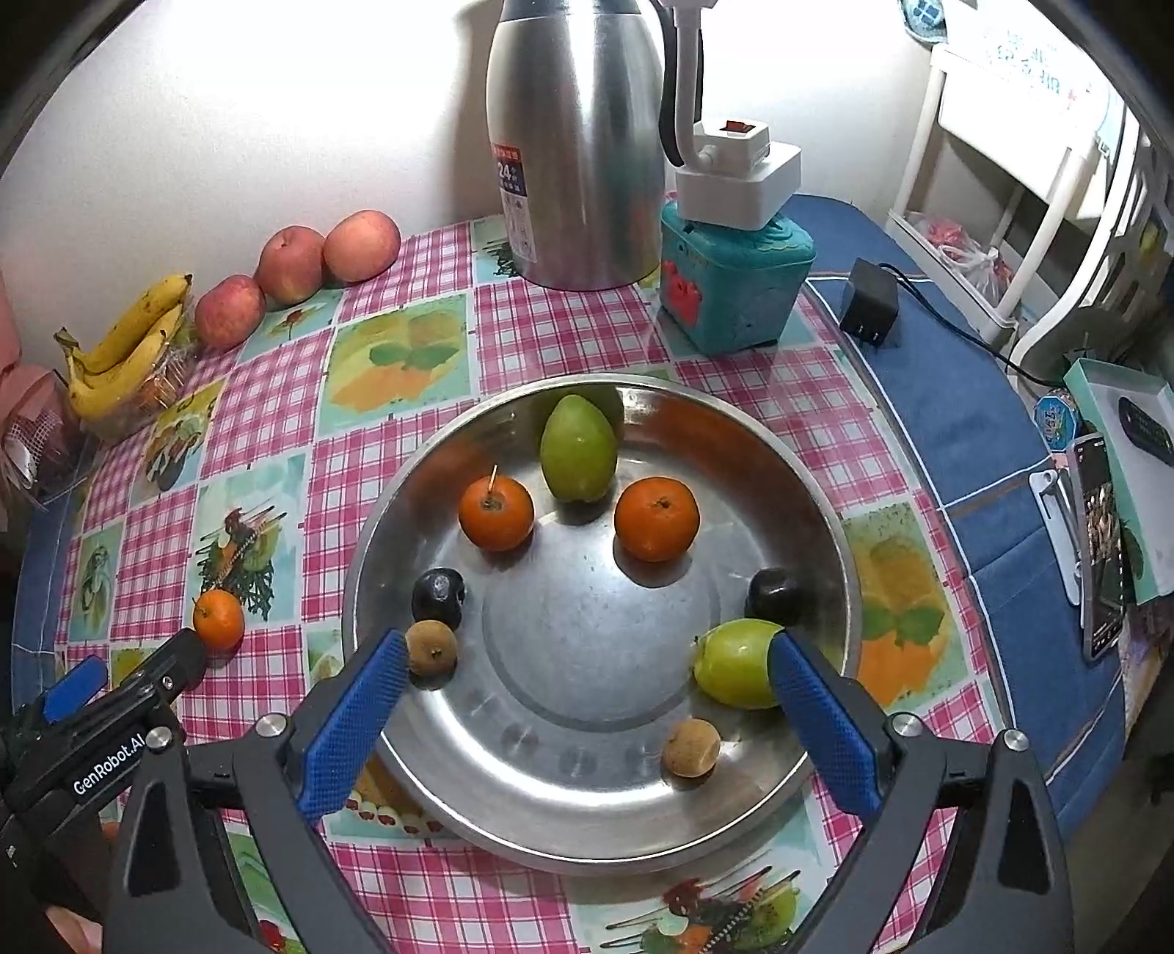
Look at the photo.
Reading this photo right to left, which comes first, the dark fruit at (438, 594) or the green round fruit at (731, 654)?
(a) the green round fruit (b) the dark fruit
a
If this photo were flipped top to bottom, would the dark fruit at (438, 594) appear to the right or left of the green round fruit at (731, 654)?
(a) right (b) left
b
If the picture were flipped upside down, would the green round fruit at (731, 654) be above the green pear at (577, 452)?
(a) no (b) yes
b
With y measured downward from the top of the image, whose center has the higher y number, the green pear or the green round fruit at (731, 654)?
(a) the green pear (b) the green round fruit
b
